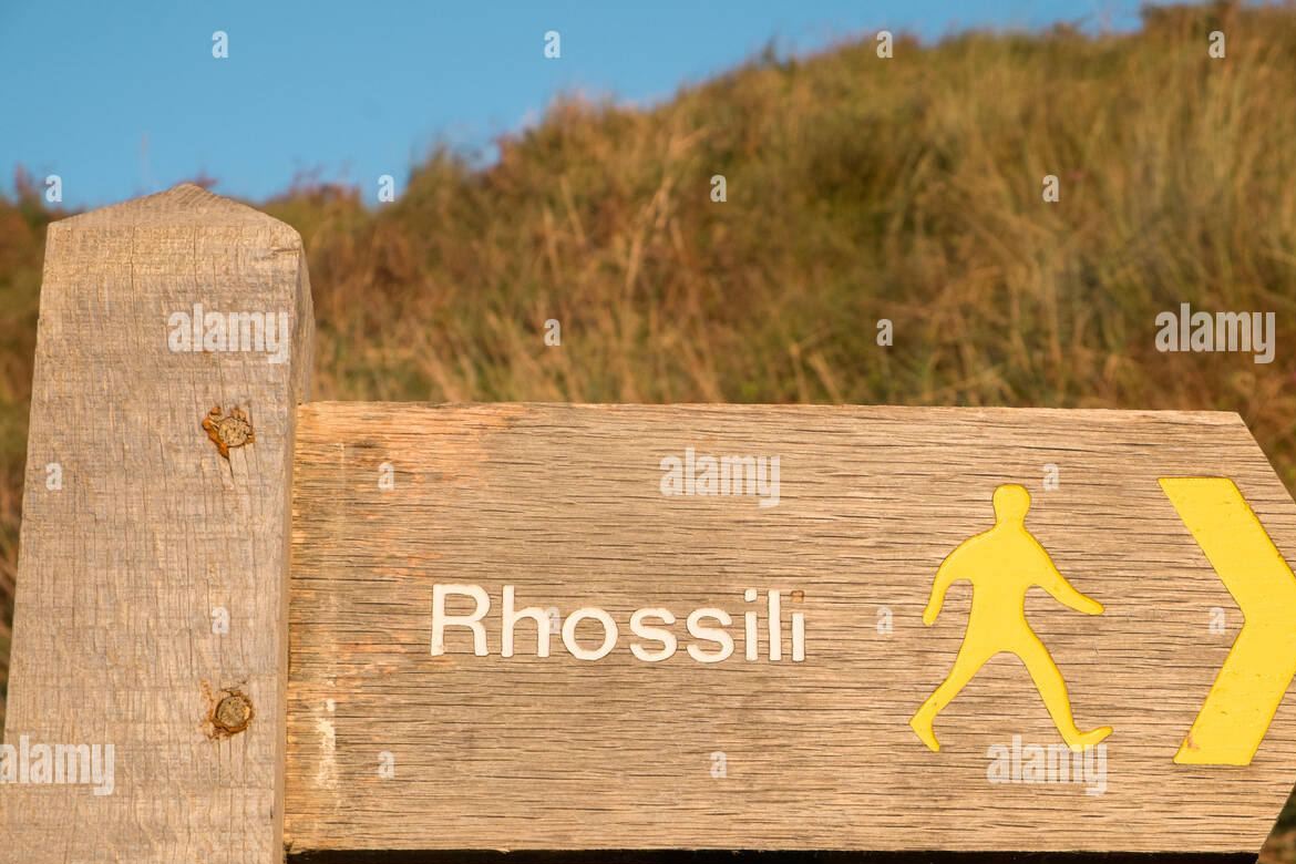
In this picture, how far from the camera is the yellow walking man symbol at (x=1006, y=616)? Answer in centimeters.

Its depth is about 79.8 cm.

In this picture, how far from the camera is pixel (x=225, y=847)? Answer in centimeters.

Its depth is about 72.1 cm.

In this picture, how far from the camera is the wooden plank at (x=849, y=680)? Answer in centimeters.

Its depth is about 79.2 cm.

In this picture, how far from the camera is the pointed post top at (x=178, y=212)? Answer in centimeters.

Its depth is about 78.5 cm.

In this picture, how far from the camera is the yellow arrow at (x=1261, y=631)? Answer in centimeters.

Its depth is about 80.6 cm.

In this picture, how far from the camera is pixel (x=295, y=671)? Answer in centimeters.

Its depth is about 77.4 cm.

